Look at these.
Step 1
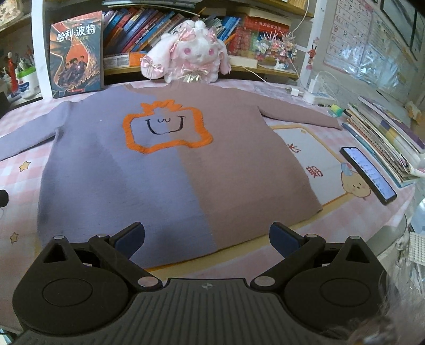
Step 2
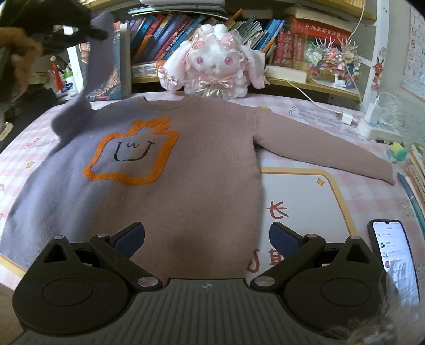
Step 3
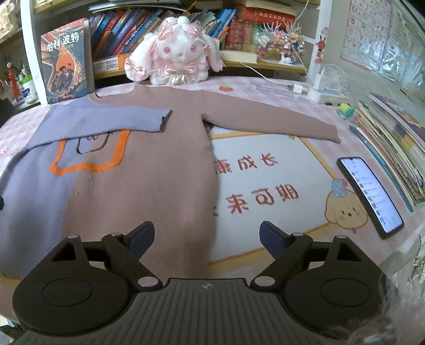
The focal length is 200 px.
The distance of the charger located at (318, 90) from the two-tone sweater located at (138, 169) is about 20.2 inches.
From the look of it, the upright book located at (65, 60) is 14.5 inches from the camera.
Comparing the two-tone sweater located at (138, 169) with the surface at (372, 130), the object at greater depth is the surface at (372, 130).
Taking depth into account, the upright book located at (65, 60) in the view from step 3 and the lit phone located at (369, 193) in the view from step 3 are 28.8 inches apart.
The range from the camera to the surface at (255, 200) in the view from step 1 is 8.8 inches.
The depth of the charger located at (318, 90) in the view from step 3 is 17.9 inches.
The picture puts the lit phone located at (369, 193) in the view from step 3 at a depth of 8.8 inches.
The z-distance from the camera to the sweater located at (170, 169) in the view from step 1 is 9.5 inches.
